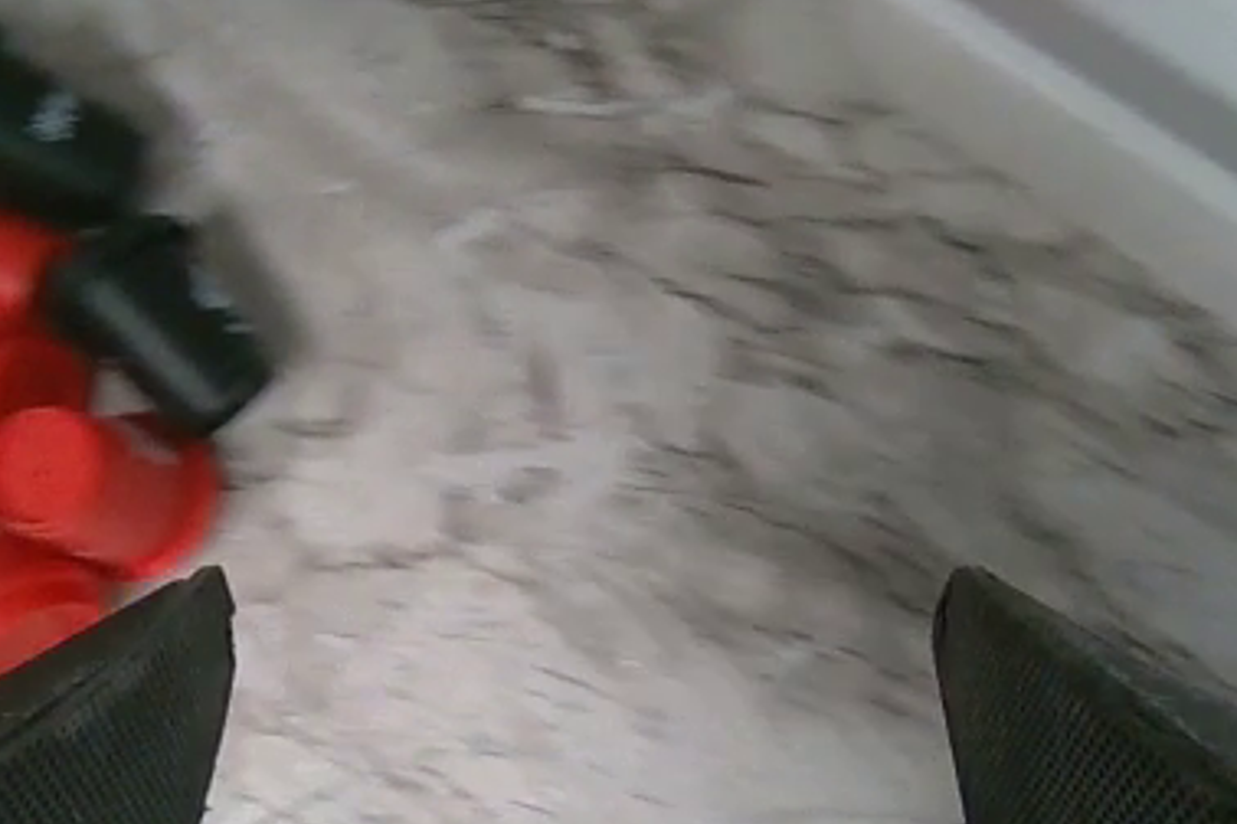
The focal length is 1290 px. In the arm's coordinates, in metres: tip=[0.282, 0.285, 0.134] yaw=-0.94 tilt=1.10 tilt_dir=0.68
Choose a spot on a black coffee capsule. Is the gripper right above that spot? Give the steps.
Black coffee capsule: at (132, 295)
Where the gripper would land: (644, 672)
Offset right in the image ≈ -0.099 m
Offset up in the image ≈ 0.073 m
Image right, in the arm's axes = (cos(yaw), sin(yaw)) = (cos(-0.94), sin(-0.94)) = (0.590, -0.808)
Image up, in the arm's axes = (-sin(yaw), cos(yaw)) = (0.808, 0.590)
Move = offset right × image right + offset up × image up = -0.099 × (0.590, -0.808) + 0.073 × (0.808, 0.590) = (0.001, 0.123) m
Target = tip + move = (0.282, 0.285) + (0.001, 0.123) = (0.283, 0.408) m
Length of the move = √(0.001² + 0.123²) = 0.123 m
Lined up (within 0.02 m)? 0.123 ≥ 0.02, so no
